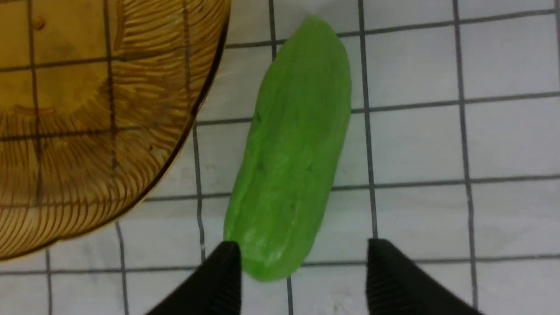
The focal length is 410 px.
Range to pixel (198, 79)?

Its depth is about 8.7 inches.

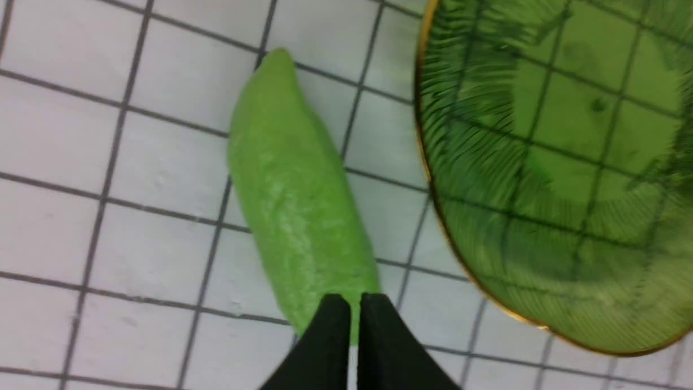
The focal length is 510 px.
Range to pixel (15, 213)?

Its depth is about 8.2 inches.

